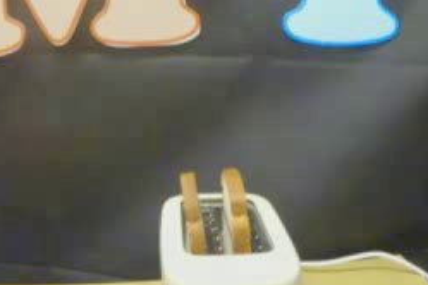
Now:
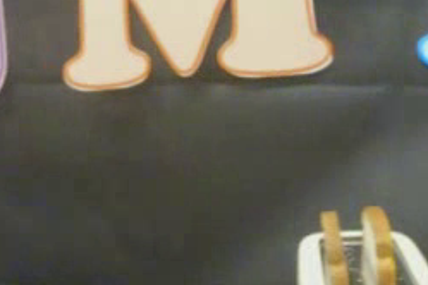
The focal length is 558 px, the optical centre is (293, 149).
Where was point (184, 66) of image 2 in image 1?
[58, 35]
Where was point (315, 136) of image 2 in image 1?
[179, 106]
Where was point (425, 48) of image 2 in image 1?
[290, 23]
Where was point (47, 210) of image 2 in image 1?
out of view
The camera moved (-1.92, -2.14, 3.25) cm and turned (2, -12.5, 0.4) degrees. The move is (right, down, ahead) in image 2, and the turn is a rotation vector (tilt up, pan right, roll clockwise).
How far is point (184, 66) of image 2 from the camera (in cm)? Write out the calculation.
Match in image 1: (58, 35)
Lens distortion: too large to triangulate
Depth ~ 74.8 cm
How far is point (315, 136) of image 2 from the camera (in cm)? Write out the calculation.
Match in image 1: (179, 106)
Lens distortion: too large to triangulate
Depth ~ 76.9 cm
